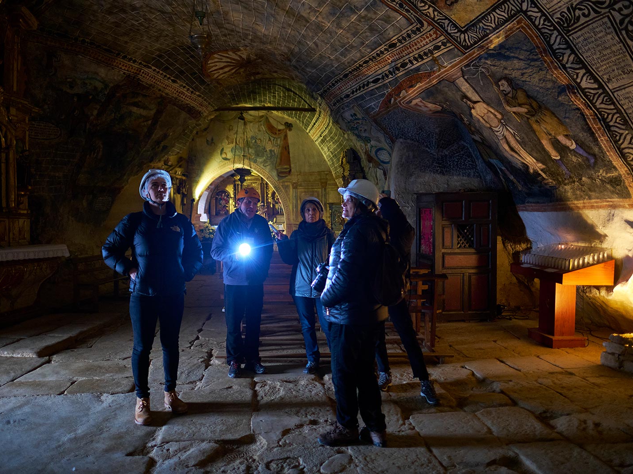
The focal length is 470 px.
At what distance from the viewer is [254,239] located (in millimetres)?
4627

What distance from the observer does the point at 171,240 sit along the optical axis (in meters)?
3.64

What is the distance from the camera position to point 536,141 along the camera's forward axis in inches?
227

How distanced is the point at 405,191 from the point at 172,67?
5.22m

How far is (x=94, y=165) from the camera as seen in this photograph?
954 centimetres

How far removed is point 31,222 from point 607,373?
8.80 meters

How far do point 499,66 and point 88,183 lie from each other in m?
7.98

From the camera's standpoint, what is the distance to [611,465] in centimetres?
288

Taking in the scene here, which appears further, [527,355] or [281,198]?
[281,198]

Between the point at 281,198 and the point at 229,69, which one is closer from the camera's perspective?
the point at 229,69

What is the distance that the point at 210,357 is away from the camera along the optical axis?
17.4ft

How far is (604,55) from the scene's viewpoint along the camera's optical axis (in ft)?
13.8

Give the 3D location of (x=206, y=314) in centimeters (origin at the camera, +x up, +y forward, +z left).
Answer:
(-129, 781, 183)

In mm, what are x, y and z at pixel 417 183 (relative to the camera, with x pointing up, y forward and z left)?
(942, 8299, -1759)

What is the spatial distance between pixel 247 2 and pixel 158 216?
442 centimetres

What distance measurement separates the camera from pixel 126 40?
8015 mm

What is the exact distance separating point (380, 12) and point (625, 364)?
186 inches

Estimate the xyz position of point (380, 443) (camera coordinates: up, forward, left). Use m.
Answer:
(-1.35, 3.10, -0.42)

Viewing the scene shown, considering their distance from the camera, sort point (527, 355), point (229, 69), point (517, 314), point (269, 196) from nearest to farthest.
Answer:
1. point (527, 355)
2. point (517, 314)
3. point (229, 69)
4. point (269, 196)

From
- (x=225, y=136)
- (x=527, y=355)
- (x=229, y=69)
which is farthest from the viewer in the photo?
(x=225, y=136)

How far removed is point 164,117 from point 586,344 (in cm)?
911

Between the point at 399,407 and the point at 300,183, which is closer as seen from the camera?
the point at 399,407

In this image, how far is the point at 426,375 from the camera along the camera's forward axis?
12.9 ft
